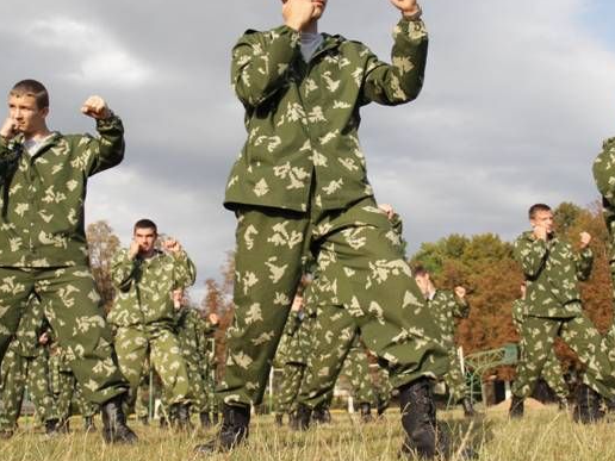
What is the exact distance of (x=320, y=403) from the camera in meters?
8.80

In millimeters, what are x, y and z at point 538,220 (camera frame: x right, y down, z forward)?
(3056, -130, 11698)

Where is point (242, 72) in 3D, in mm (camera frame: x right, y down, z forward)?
(-354, -865, 4736)

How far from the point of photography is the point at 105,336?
643 cm

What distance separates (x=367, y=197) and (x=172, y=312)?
6.43 m

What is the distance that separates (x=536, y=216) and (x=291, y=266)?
7697mm

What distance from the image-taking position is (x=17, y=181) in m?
6.64

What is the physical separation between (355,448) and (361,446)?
0.40m

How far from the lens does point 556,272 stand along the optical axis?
11320 mm

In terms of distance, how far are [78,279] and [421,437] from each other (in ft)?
10.6

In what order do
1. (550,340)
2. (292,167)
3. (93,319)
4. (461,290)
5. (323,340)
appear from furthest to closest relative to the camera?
(461,290) > (550,340) > (323,340) > (93,319) > (292,167)

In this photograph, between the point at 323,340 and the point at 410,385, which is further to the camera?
the point at 323,340

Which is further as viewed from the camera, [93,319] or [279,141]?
[93,319]

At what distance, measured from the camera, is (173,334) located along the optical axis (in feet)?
35.3

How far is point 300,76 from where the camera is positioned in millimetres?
4909

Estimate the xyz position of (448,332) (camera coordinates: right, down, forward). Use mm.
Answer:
(2561, 1856, 16046)

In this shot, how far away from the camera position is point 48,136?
683 centimetres

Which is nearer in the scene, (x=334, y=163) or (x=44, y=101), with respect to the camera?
(x=334, y=163)

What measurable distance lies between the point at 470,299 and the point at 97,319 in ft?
143

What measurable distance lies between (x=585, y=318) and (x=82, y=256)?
23.1 feet

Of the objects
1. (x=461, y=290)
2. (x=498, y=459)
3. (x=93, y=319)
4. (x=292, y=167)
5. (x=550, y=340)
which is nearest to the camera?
(x=498, y=459)

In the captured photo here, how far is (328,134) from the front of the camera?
478cm

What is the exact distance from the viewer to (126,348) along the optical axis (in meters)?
10.7
